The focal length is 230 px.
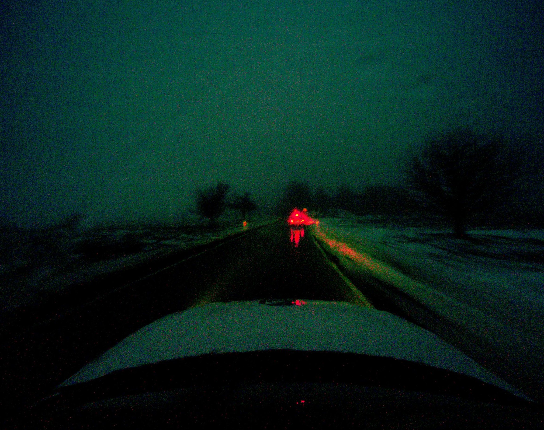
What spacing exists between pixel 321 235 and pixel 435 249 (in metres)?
6.92

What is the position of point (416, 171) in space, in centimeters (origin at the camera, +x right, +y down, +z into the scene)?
(819, -245, 1266)

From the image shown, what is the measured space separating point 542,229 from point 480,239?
8.85 meters

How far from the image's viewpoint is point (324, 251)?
9231mm

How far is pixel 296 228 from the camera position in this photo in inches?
1044

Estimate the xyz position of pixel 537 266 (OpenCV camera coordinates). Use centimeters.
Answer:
(732, 140, 615)

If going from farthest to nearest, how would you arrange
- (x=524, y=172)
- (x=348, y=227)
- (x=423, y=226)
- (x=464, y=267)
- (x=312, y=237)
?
(x=348, y=227) > (x=423, y=226) > (x=312, y=237) > (x=524, y=172) > (x=464, y=267)

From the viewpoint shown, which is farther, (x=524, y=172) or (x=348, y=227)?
(x=348, y=227)

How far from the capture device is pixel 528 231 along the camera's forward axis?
1442 cm

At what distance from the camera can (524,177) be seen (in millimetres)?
10008

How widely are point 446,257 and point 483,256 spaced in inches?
58.1

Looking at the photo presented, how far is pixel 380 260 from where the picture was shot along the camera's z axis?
6610mm

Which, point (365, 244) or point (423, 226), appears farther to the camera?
point (423, 226)

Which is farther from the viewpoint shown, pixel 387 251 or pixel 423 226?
pixel 423 226

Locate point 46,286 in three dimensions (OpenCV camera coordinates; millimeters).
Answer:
(-5180, 1623, 5270)

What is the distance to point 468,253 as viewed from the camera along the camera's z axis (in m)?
8.25

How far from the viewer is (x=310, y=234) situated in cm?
1603

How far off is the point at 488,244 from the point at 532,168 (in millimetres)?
4181

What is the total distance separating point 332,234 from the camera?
14.8 m

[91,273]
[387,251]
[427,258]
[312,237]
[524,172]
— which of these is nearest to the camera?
[91,273]

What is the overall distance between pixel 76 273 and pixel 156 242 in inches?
367

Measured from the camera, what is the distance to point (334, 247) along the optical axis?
10484 millimetres

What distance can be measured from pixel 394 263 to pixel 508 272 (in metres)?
2.71
